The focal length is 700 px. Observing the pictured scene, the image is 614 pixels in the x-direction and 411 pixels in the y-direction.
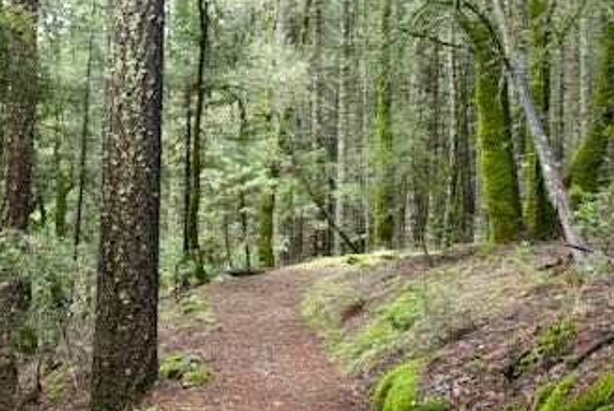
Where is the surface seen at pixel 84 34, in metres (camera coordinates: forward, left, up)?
(12.94, 4.25, 3.28)

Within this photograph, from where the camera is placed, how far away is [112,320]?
7.05m

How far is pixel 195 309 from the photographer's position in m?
12.9

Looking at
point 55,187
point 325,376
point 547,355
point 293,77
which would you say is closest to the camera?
point 547,355

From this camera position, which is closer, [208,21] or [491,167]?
[491,167]

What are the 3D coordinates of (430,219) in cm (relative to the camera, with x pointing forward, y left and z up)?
(2100, -347, -41)

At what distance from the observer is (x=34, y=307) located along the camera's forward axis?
328 inches

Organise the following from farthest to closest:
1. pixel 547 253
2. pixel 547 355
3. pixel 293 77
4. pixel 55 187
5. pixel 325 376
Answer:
pixel 293 77, pixel 55 187, pixel 547 253, pixel 325 376, pixel 547 355

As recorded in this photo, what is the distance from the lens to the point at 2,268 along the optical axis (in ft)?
25.3

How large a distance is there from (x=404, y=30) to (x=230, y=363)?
15.3 feet

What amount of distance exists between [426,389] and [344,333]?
3.78 metres

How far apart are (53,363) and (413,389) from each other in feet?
22.9

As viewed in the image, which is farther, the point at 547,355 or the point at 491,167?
the point at 491,167

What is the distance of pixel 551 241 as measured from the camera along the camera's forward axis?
36.6 ft

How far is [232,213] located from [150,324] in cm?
1517

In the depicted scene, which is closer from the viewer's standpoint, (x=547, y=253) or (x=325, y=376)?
(x=325, y=376)

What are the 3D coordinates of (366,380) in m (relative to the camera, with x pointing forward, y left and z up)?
(8.21, -0.66, -2.00)

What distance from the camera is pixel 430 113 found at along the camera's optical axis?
18875mm

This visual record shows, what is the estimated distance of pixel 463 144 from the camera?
17.0 m

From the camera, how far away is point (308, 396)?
26.0 feet

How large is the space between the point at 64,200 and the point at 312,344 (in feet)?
20.2

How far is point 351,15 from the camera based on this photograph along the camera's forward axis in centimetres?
2210

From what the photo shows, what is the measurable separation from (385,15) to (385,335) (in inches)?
346
